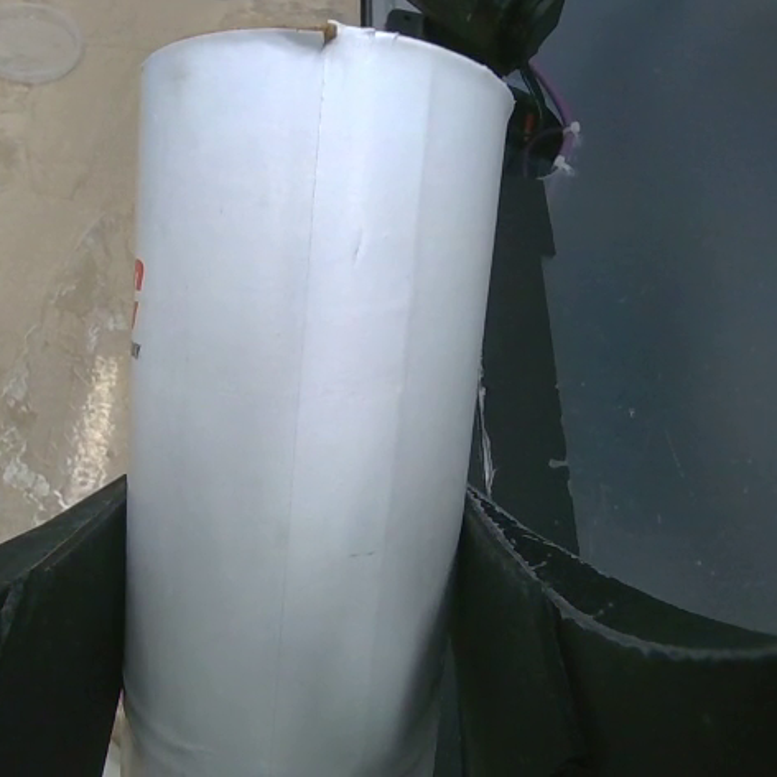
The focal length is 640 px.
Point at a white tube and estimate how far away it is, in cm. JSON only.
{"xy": [321, 172], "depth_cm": 8.5}
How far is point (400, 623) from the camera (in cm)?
9.9
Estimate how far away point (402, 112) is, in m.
0.09
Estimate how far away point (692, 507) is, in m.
0.36
